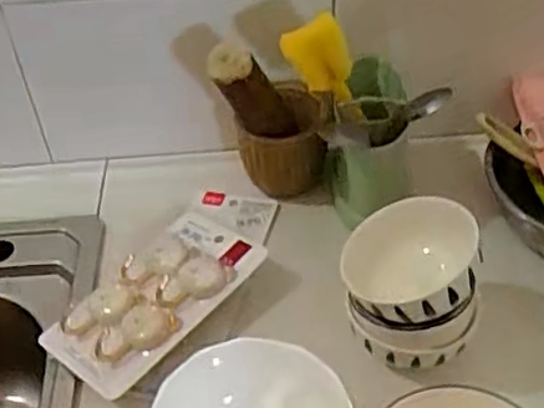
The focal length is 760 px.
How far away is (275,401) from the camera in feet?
1.834

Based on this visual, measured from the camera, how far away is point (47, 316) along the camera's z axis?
76.0 centimetres

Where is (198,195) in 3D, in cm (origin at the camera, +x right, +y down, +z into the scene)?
(-8.0, -0.9, 82.1)

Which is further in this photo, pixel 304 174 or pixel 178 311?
pixel 304 174

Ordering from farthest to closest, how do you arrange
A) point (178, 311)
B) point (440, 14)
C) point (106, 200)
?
point (106, 200) > point (440, 14) > point (178, 311)

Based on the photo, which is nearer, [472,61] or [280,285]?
[280,285]

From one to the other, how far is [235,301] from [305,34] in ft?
0.798

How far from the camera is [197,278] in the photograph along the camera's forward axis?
2.262 ft

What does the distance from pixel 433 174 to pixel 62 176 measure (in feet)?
1.402

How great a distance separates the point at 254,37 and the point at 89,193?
0.907ft

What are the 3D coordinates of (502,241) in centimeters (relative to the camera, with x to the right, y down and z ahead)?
(22.7, 3.7, 74.6)

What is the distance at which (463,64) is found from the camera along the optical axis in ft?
2.638

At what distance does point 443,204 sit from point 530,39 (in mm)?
270

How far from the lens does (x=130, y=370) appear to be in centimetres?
63.4

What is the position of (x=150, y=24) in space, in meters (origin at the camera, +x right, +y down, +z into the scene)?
(-0.121, -0.179, 0.752)

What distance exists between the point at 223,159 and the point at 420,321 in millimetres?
367

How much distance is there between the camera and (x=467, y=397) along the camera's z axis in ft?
1.623

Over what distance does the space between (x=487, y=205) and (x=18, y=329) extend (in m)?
0.536

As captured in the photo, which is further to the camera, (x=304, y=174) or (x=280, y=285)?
(x=304, y=174)

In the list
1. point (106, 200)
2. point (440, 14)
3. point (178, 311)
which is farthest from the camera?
point (106, 200)

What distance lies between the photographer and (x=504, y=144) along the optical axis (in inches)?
29.74

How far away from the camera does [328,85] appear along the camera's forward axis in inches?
26.67

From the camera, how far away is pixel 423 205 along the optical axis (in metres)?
0.625
